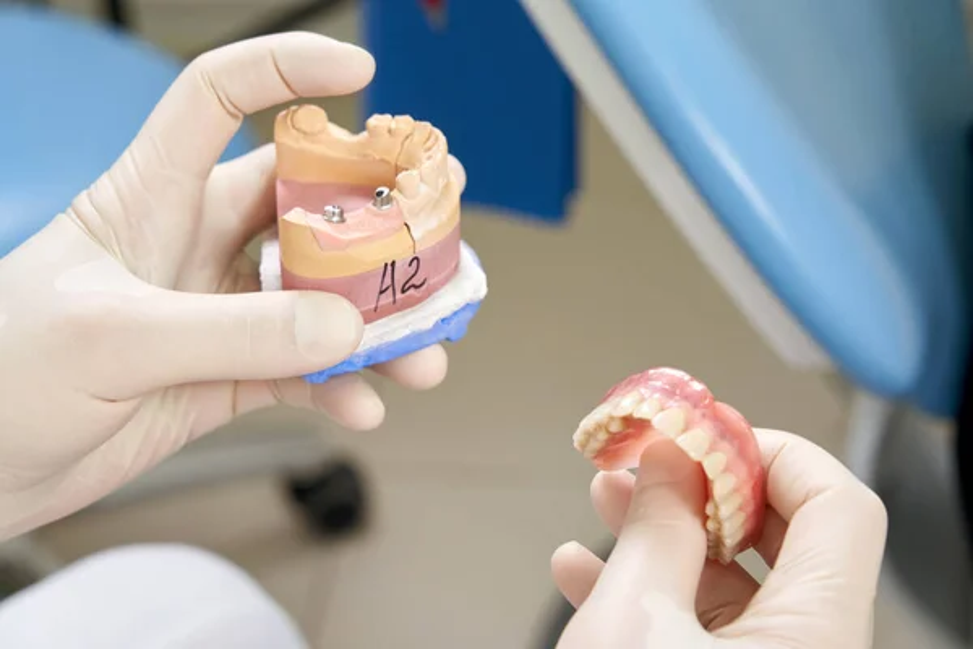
the dental model at pixel (372, 229) width across	6.1 centimeters.
